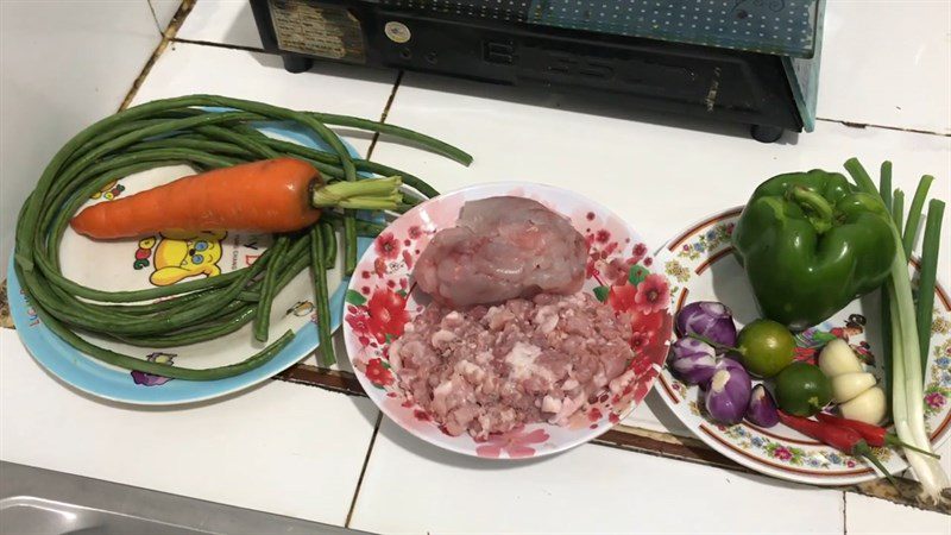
<question>Please give distance of the ground meat pile at (512, 360) from the carrot at (234, 202). [centimetres] Just the number.</question>
<answer>21.3</answer>
<question>Please give distance of the blue plate at (168, 390) from the coiled long bean at (196, 295). [centimetres] Just the number.</question>
<answer>6.8</answer>
<question>Please give distance of the decorated ceramic plate at (172, 270) from the floral patterned plate at (603, 279). [centimetres] Just the number.</question>
<answer>28.3</answer>
<question>For a two-finger grasp, how wide is the carrot at (234, 202)? [centimetres] Just the number.</question>
<answer>4.0</answer>
<question>Looking at the blue plate at (168, 390), how wide is it? [centimetres] Just the number.</question>
<answer>20.8</answer>
<question>Identify the larger of the ground meat pile and the carrot at (234, 202).</question>
<answer>carrot</answer>
